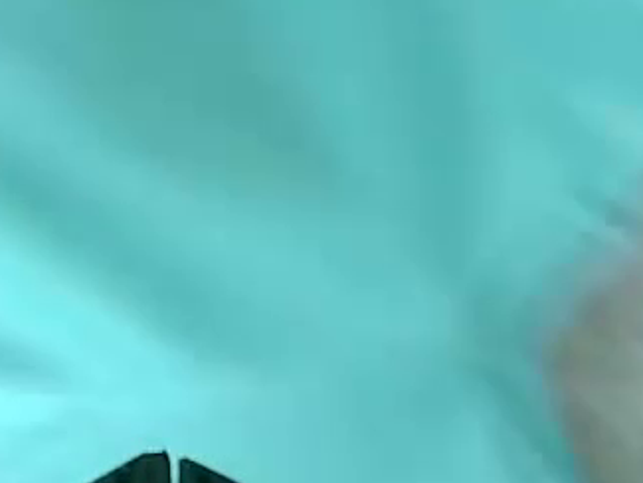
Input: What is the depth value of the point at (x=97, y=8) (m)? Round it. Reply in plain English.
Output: The point at (x=97, y=8) lies at roughly 0.18 metres from the camera.
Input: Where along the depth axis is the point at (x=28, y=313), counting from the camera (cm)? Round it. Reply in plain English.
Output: From the viewpoint of this photo, the point at (x=28, y=313) is 19 centimetres away.
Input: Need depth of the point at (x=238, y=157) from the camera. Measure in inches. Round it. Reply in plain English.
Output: In camera coordinates, the point at (x=238, y=157) has a depth of 7 inches.
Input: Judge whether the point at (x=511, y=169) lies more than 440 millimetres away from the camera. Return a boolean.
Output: false
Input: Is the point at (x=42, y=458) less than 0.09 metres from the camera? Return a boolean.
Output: false
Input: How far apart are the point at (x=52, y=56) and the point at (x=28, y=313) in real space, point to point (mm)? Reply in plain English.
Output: The distance separating the point at (x=52, y=56) and the point at (x=28, y=313) is roughly 55 millimetres.
